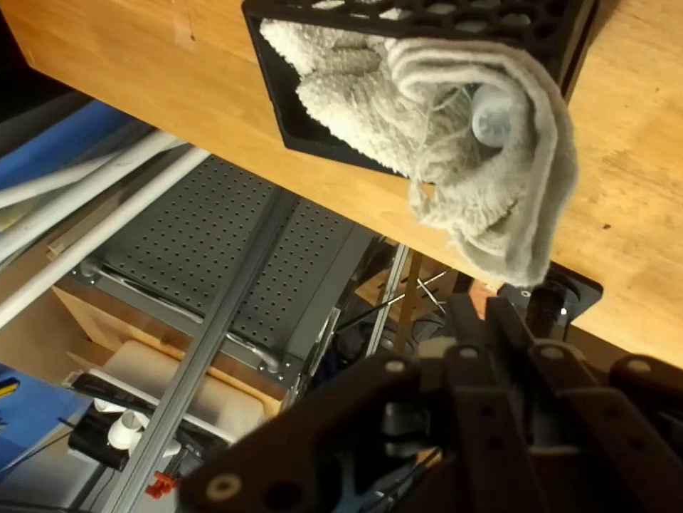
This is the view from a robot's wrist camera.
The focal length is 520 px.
Tell me the distance from the viewpoint to the spot at (486,227). Give it in cm. Use a full sentence.
The photo places the spot at (486,227) at a depth of 19.2 centimeters.
What's the z-distance of the spot at (227,223) from the camera in cm? Use a full sentence.
From the viewpoint of this photo, the spot at (227,223) is 121.1 centimeters away.
depth of the spot at (348,339)
Give it in cm. Use a full sentence.
In this image, the depth of the spot at (348,339) is roughly 326.7 centimeters.
From where this photo was taken, how far away is the spot at (161,303) in cm? Use a full sentence.
Seen from the camera, the spot at (161,303) lies at a depth of 108.1 centimeters.
What distance is there between the spot at (227,223) and the spot at (161,303) in cm? Use a full sentence.
The actual distance between the spot at (227,223) and the spot at (161,303) is close to 23.7 centimeters.
How far off is the spot at (179,332) from the spot at (348,339) in cm? Use a full sentence.
The distance from the spot at (348,339) to the spot at (179,332) is 223.6 centimeters.
